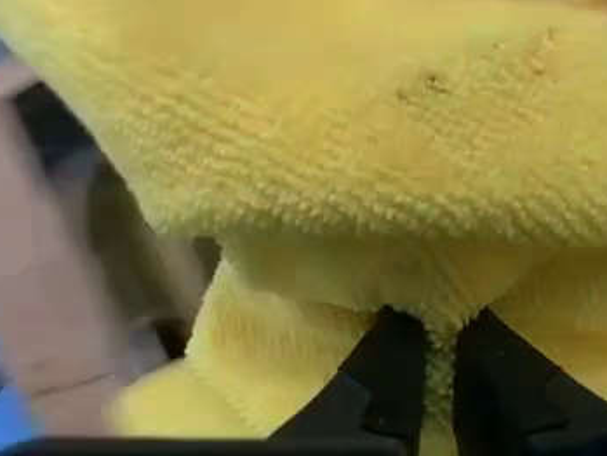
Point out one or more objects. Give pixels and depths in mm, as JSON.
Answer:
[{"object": "yellow towel", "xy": [397, 105], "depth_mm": 86}]

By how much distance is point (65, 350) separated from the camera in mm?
330

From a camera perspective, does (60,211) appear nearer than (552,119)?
No

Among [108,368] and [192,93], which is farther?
[108,368]

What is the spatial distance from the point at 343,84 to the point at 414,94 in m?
0.011

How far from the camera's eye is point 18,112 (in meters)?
0.290

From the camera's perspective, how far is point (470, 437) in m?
0.076

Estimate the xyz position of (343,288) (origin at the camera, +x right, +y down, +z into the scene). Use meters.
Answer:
(0.007, 0.010, 0.099)

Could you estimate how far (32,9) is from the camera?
100mm

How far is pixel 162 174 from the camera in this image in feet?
0.309

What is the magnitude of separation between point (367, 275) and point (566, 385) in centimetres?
3.8

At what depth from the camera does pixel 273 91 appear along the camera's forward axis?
9.1 cm

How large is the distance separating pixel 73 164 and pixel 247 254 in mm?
206

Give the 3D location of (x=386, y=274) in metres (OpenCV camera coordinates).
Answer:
(0.014, 0.008, 0.094)

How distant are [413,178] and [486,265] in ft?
0.066

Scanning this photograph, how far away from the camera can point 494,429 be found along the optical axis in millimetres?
65

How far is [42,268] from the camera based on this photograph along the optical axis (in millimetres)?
321

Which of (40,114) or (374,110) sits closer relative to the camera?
(374,110)
